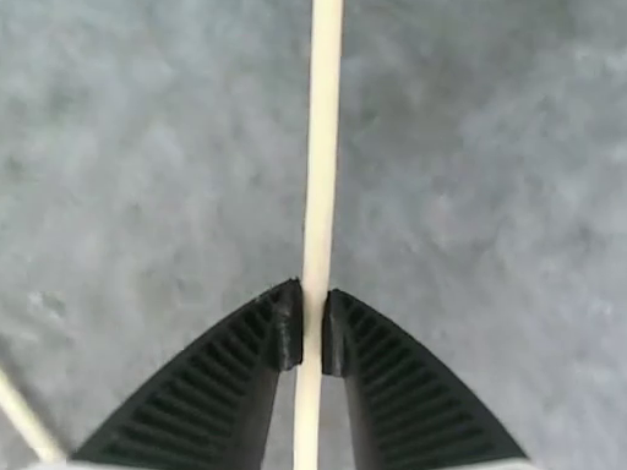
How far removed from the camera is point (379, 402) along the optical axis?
3.79 inches

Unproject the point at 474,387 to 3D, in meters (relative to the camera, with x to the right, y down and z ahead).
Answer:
(0.051, 0.048, 0.174)

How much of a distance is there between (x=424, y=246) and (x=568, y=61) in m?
0.061

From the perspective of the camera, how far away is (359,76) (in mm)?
138

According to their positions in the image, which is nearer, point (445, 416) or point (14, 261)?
point (445, 416)

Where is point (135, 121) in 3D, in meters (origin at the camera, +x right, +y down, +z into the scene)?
(-0.046, -0.029, 0.146)

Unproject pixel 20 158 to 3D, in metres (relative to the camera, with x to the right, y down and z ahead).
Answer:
(-0.078, -0.021, 0.153)

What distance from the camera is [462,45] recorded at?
13.3cm

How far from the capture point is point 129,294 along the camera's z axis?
168 millimetres

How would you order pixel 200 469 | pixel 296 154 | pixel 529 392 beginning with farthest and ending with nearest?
pixel 529 392
pixel 296 154
pixel 200 469

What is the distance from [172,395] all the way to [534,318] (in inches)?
4.41

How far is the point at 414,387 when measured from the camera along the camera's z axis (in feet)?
0.320

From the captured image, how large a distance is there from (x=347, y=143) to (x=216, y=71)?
0.124 feet

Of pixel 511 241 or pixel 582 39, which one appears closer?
pixel 582 39

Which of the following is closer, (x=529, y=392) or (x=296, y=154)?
(x=296, y=154)

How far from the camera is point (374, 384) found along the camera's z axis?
101mm

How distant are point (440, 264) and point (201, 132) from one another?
0.076 meters

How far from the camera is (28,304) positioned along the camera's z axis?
173 millimetres

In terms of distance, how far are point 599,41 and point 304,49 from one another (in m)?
0.072

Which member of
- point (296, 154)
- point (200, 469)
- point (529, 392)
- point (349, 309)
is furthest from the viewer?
point (529, 392)

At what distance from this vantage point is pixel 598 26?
0.128 meters

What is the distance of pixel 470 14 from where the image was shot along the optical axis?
0.129 metres

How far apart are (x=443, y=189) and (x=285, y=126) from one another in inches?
1.80
